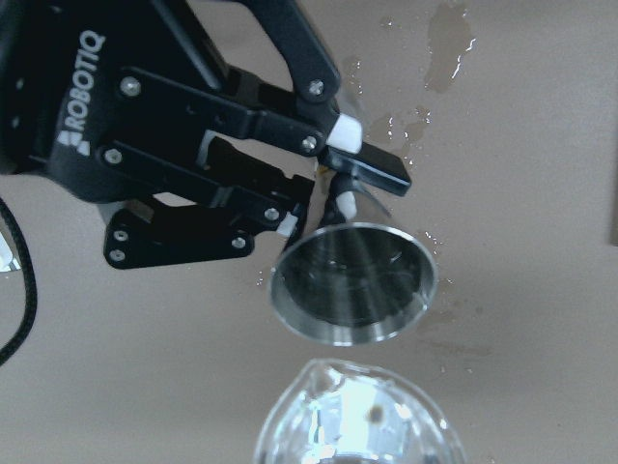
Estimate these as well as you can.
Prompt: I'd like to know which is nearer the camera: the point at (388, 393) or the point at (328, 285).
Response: the point at (328, 285)

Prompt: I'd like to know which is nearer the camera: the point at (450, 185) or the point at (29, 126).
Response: the point at (29, 126)

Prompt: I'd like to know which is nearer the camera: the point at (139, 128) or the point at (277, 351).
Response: the point at (139, 128)

